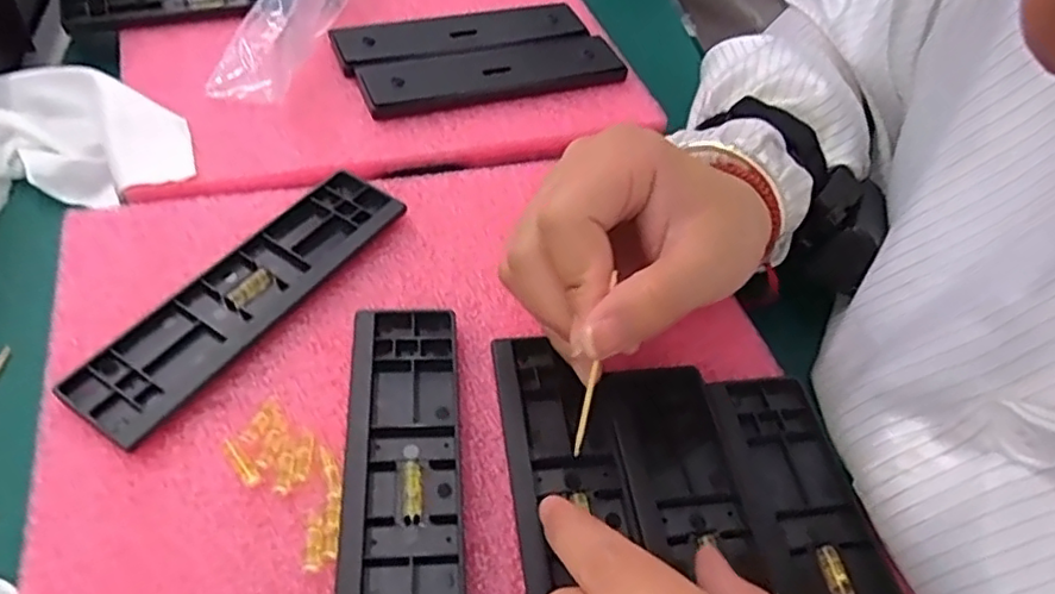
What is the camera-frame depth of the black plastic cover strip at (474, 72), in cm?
40.9
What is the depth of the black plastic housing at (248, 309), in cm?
29.8
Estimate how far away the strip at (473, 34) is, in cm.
43.1
